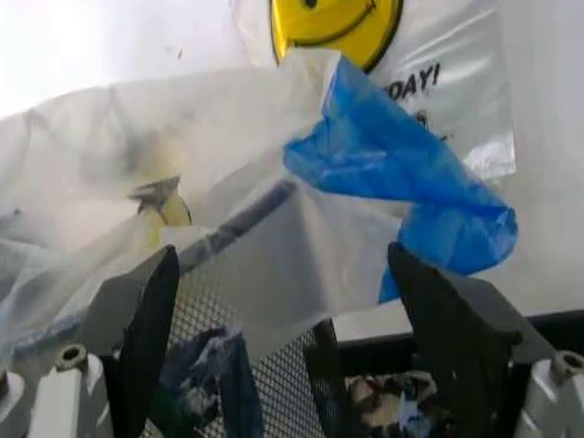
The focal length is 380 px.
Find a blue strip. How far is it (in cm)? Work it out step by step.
Position in the image: (368, 151)
Opposite edges: (324, 119), (513, 245)
Apparent size = √((513 - 324)² + (245 - 119)²) = 227 px
Real size ≈ 11.8 cm
Depth = focal length × real size / apparent size = 380 × 11.8 / 227 = 19.8 cm
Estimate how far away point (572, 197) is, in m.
0.40
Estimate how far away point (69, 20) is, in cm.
63.5
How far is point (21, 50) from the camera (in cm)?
71.5
